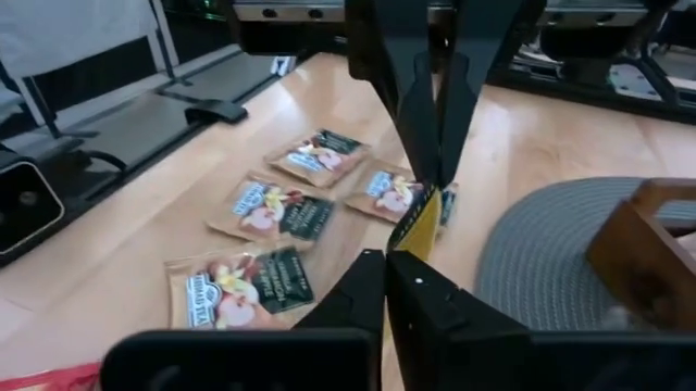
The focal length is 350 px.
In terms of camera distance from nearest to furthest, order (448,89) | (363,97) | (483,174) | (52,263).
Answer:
1. (448,89)
2. (52,263)
3. (483,174)
4. (363,97)

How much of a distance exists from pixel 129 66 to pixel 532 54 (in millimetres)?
2254

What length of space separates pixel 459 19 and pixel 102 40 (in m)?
2.306

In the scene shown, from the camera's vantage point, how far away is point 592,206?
0.284 metres

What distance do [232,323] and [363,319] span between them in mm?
142

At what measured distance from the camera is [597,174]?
0.322m

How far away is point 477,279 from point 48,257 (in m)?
0.262

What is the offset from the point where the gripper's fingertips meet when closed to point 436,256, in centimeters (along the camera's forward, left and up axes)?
(12.3, -4.7, -2.1)

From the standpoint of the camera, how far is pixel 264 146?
319 mm

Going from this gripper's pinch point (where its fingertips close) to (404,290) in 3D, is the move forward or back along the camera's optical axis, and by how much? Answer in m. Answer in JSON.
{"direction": "back", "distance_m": 0.028}

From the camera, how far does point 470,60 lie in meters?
0.132

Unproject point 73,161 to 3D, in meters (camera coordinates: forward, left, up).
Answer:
(0.237, 0.188, 0.024)

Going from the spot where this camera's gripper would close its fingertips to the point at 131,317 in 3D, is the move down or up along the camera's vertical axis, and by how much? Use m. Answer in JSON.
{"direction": "down", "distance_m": 0.045}

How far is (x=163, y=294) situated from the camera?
0.196 metres

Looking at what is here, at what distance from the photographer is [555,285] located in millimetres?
220

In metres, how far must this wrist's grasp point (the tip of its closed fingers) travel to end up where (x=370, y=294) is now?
0.037

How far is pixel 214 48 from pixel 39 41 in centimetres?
117.3

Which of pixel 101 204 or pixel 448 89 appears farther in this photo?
pixel 101 204

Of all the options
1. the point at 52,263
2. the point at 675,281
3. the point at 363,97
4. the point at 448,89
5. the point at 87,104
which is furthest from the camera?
the point at 87,104

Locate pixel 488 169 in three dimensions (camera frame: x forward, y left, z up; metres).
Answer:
(0.315, -0.124, 0.024)

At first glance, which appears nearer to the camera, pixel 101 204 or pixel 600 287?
pixel 600 287

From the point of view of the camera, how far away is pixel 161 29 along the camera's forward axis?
2168 millimetres

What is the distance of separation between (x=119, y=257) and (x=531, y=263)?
0.859 ft

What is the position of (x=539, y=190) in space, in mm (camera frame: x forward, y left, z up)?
(297, -161, 6)

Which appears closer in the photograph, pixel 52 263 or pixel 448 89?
pixel 448 89

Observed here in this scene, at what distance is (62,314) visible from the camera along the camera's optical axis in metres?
0.183

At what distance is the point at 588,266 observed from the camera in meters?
0.234
